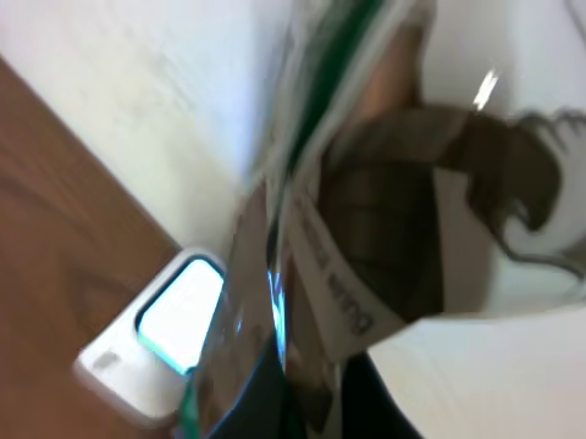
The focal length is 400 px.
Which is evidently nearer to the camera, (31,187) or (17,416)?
(17,416)

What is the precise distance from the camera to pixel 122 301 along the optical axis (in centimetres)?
37.5

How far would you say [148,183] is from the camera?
412 mm

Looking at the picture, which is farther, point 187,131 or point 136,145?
point 136,145

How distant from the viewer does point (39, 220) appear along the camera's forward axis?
36.0cm

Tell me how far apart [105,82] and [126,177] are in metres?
0.10

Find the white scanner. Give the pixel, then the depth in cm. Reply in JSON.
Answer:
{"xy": [150, 339], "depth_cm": 30.9}

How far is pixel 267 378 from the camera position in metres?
0.07

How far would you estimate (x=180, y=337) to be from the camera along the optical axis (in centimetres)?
32.3

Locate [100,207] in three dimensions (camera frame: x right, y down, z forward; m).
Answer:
(-0.192, -0.012, 0.402)

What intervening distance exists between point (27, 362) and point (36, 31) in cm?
29.2

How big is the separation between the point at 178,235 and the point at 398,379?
0.28 metres

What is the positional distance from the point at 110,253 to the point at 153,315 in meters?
0.11

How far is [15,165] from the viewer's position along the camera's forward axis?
0.37 metres

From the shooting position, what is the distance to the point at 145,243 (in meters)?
0.42

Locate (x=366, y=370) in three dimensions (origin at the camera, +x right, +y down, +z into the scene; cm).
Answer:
(1.3, 2.7, 7.1)

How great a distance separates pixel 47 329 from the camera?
1.070 feet

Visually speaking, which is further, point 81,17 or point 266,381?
point 81,17
